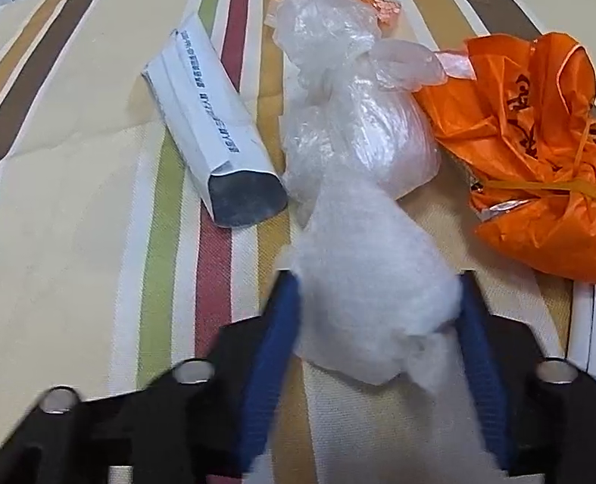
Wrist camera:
Q: Which is farther away in this picture, the grey-white carton sleeve at pixel (218,135) or the knotted orange bag at pixel (536,165)?
A: the grey-white carton sleeve
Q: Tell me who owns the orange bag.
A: I can't tell from the photo who owns the orange bag.
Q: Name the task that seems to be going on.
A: Picking up crumpled wrappers and bags
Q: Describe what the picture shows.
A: A gripper with black and blue fingers is around a crumpled white wad on a striped cloth, with a white wrapper with blue print, a clear plastic bag and an orange bag nearby.
